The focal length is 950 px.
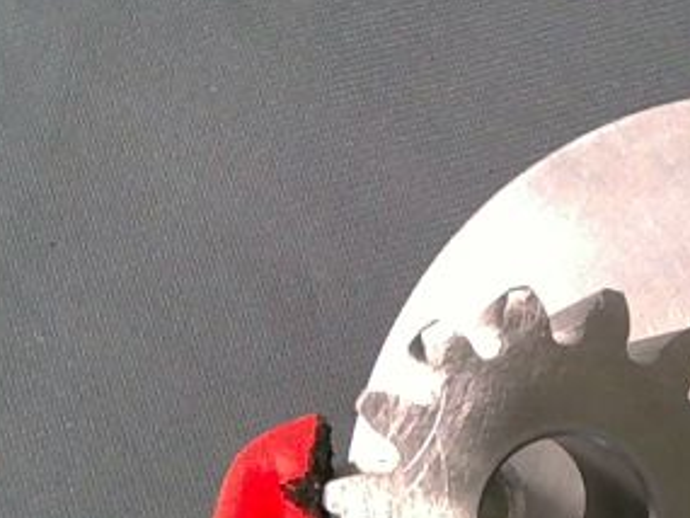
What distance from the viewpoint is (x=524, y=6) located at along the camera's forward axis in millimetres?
155

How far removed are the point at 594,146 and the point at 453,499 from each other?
77 millimetres

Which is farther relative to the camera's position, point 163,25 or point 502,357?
point 163,25

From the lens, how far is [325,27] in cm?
15.6

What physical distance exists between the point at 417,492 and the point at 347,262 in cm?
6.9

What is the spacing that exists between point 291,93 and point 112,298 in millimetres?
43

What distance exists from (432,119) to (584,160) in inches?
1.02

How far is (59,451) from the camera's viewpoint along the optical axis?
141mm

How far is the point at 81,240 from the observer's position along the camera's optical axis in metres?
0.15

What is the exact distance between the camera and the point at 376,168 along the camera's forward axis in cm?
15.0

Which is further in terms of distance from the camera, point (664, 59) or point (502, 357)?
point (664, 59)

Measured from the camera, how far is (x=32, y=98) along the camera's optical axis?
0.15 m

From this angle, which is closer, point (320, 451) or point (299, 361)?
point (320, 451)

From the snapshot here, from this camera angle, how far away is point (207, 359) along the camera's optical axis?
144mm

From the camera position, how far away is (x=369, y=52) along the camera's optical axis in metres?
0.15

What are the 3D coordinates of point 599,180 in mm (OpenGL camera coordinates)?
(38, 12, -139)

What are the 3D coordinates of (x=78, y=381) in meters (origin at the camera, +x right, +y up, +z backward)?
(-0.039, -0.018, -0.144)

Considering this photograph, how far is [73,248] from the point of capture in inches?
5.85

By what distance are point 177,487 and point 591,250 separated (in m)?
0.07

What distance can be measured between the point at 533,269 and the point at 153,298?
0.188 feet

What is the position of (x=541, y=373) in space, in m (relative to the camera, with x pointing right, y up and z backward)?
(0.017, -0.010, -0.082)
